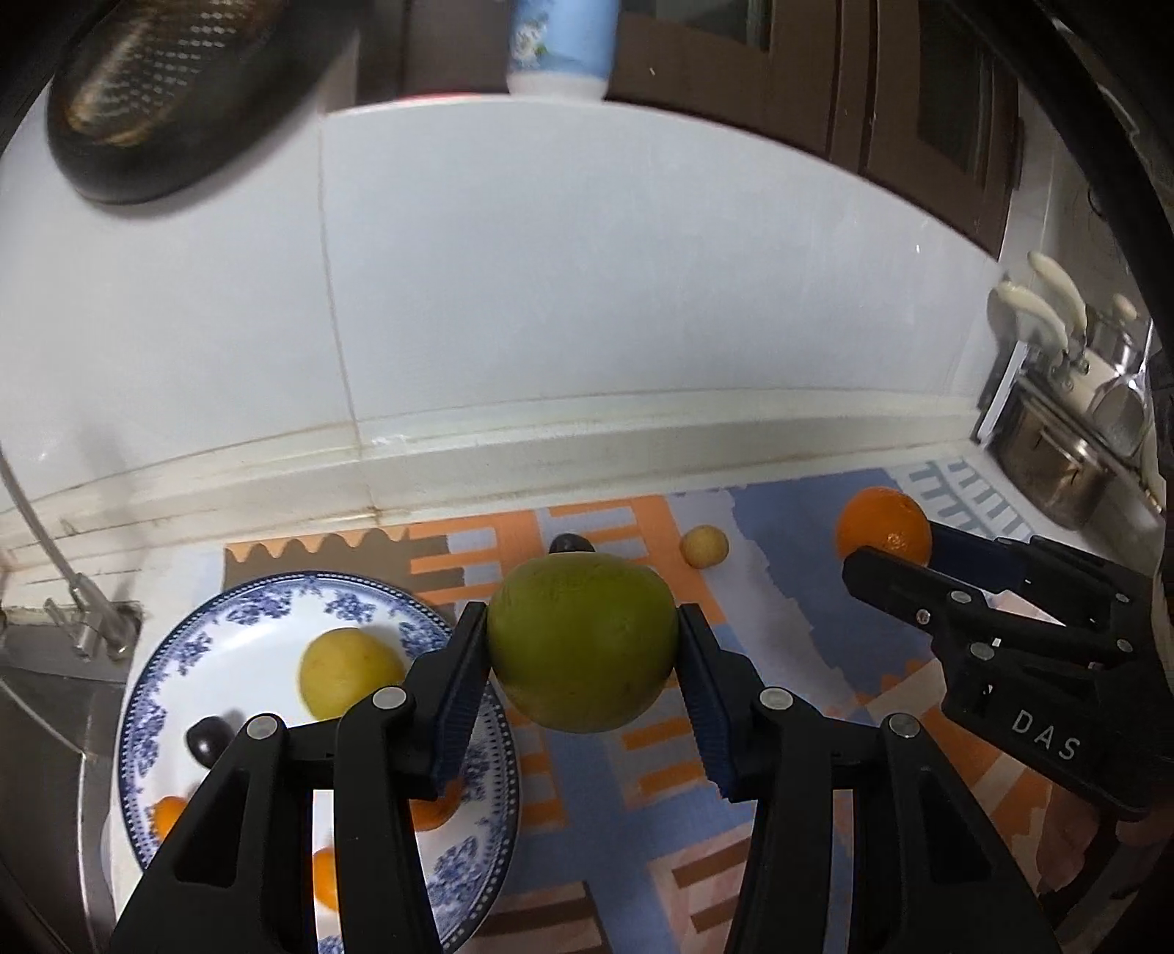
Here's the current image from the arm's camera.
The yellow-green fruit at pixel (580,627) appears at a camera distance of 92 mm.
For the yellow-green fruit at pixel (580,627), the width is 44 mm.
The actual distance between the blue-and-white plate at pixel (230,660) and the yellow-green fruit at pixel (580,627) is close to 211 mm.
